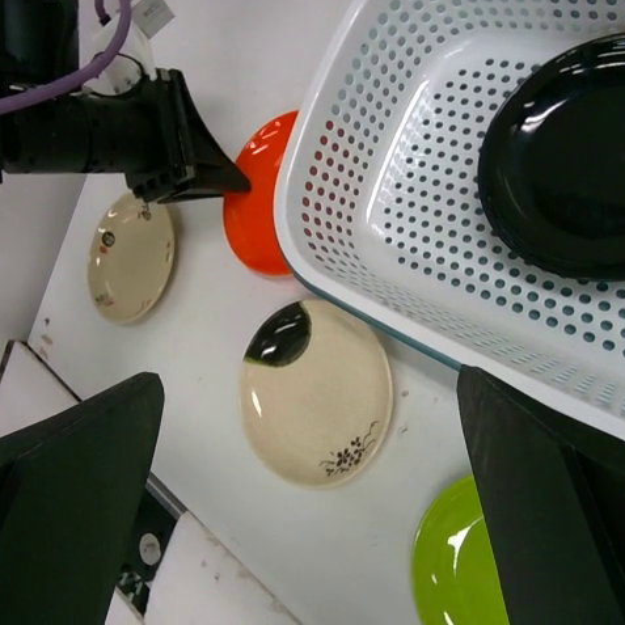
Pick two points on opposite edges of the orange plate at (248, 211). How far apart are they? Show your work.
True size ~ 13.4 cm
Opposite edges: (256, 269), (261, 128)
Apparent size = sqrt((261 - 256)**2 + (269 - 128)**2) = 141 px
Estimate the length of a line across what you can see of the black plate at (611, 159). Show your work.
True size ~ 14.4 cm
Opposite edges: (611, 37), (611, 278)
Apparent size = 278 - 37 = 241 px
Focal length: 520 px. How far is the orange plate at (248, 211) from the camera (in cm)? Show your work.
Depth = focal length * true size / apparent size = 520 * 13.4 / 141 = 49.4 cm
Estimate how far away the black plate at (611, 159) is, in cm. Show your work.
Depth = focal length * true size / apparent size = 520 * 14.4 / 241 = 31.1 cm
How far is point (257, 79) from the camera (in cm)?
52.1
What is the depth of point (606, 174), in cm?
30.8
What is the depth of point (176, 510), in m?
0.503
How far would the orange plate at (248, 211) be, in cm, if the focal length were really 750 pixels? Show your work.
Depth = focal length * true size / apparent size = 750 * 13.4 / 141 = 71.3 cm
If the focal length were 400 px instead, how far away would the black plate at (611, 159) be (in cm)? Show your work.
Depth = focal length * true size / apparent size = 400 * 14.4 / 241 = 23.9 cm
